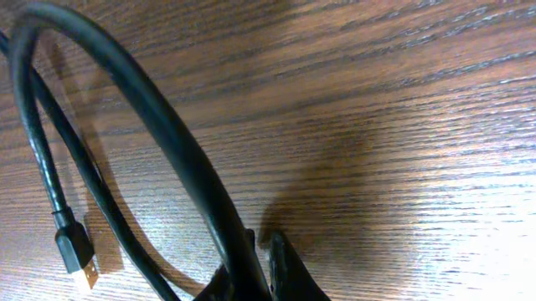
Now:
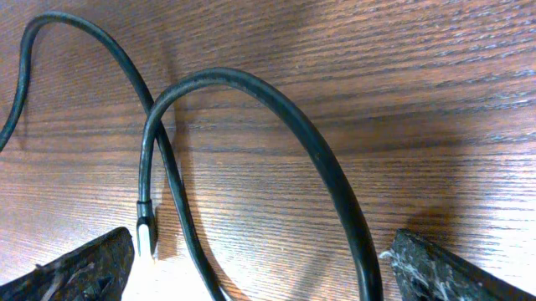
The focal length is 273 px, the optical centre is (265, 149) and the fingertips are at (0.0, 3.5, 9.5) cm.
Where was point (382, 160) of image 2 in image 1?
[295, 121]
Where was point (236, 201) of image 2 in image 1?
[155, 185]
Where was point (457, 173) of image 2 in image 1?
[371, 125]
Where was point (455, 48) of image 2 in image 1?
out of view
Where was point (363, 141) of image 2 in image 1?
[271, 102]
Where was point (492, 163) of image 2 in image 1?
[404, 110]
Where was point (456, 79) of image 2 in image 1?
[359, 18]
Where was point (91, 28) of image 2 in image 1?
out of view
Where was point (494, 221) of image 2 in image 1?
[411, 174]
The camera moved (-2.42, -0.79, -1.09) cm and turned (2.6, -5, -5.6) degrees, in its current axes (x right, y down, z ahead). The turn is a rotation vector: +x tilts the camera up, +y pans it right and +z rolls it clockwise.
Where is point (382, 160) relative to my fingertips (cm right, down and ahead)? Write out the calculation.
Match in image 1: (295, 121)
Lens distortion: small
Without the rotation = (295, 121) rotated by (-2.6, 5, 5.6) degrees = (321, 137)
Parallax in x = 321 - 382 = -61 px
Pixels from centre = 321 - 265 = 56 px
Depth = (focal length * move right - pixels from centre * move ahead) / parallax = (273 * (-2.42) - 56 * (-1.09)) / (-61) = (-660.66 - (-61.04)) / (-61) = -599.62 / (-61) = 9.8 cm
Right of the camera = (x - centre x) * depth / focal length = (382 - 265) * 9.8 / 273 = 4.2 cm
Down from the camera = (y - centre y) * depth / focal length = (160 - 149) * 9.8 / 273 = 0.4 cm
Offset = (right, down, depth) - fingertips = (4.2, 0.4, 9.8) - (0.0, 3.5, 9.5) = (4.2, -3.1, 0.3) cm
Between the fingers? no
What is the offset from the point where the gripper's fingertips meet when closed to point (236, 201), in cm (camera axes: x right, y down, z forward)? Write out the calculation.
Match in image 1: (155, 185)
Lens distortion: small
Without the rotation = (155, 185) rotated by (-2.6, 5, 5.6) degrees = (178, 187)
Parallax in x = 178 - 236 = -58 px
Pixels from centre = 178 - 265 = -87 px
Depth = (focal length * move right - pixels from centre * move ahead) / parallax = (273 * (-2.42) - (-87) * (-1.09)) / (-58) = (-660.66 - 94.83) / (-58) = -755.49 / (-58) = 13.0 cm
Right of the camera = (x - centre x) * depth / focal length = (236 - 265) * 13.0 / 273 = -1.4 cm
Down from the camera = (y - centre y) * depth / focal length = (201 - 149) * 13.0 / 273 = 2.5 cm
Offset = (right, down, depth) - fingertips = (-1.4, 2.5, 13.0) - (0.0, 3.5, 9.5) = (-1.4, -1.0, 3.5) cm
Between the fingers? no
